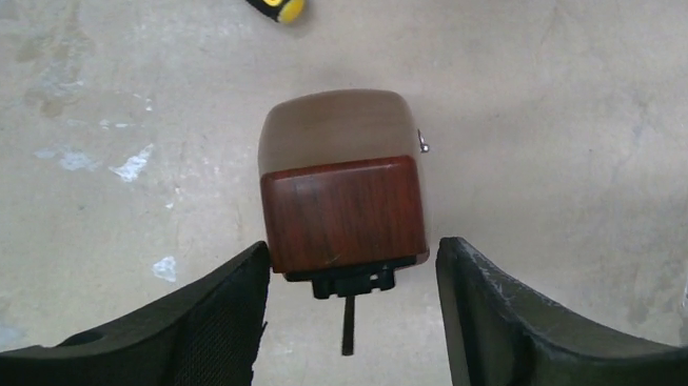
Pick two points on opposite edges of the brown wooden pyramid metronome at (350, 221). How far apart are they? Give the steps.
Real size ≈ 3.9 cm
Opposite edges: (265, 222), (424, 221)
Apparent size = √((424 - 265)² + (222 - 221)²) = 159 px
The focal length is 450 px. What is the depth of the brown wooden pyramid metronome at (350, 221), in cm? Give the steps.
Distance = focal length · real size / apparent size = 450 · 3.9 / 159 = 11.0 cm
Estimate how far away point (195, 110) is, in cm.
29.3
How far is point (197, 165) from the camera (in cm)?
29.5
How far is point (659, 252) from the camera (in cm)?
32.1
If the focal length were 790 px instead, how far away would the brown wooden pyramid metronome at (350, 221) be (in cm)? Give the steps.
Distance = focal length · real size / apparent size = 790 · 3.9 / 159 = 19.4 cm
